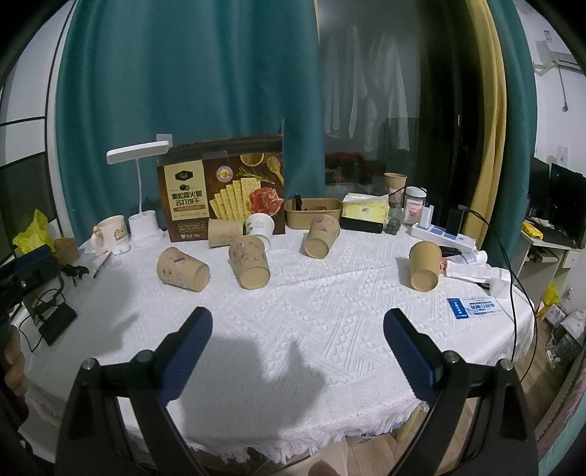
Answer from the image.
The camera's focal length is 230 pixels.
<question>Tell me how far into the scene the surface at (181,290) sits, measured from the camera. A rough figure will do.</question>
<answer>about 38 cm</answer>
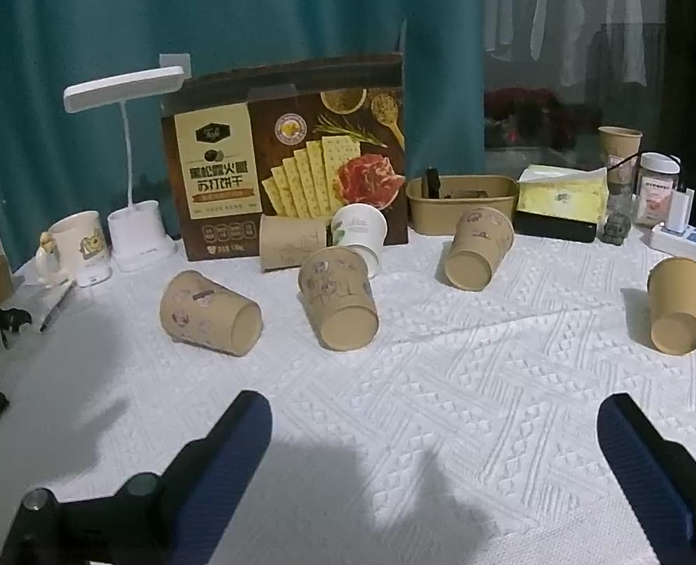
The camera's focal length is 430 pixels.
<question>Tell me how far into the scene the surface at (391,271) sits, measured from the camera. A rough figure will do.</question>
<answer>about 52 cm</answer>
